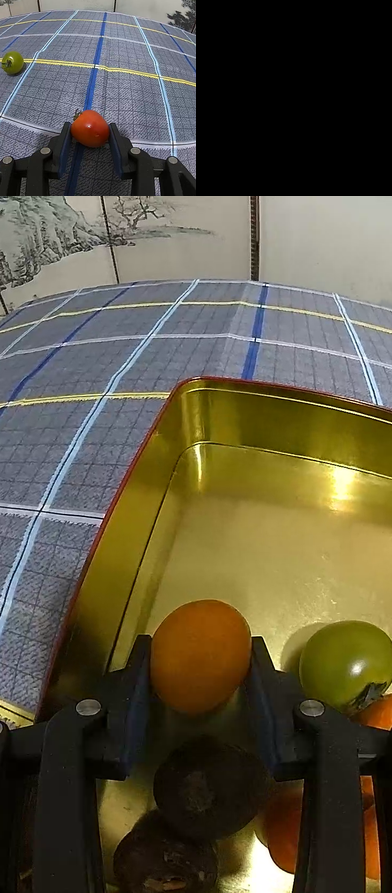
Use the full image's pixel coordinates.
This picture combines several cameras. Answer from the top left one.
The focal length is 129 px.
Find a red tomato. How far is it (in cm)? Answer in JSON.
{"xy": [89, 128], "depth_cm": 9.9}
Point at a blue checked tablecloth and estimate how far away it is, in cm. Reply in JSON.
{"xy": [132, 87], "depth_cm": 16.5}
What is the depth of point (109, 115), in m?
0.14
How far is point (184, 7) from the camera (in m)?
0.44
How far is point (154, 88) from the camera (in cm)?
16.6
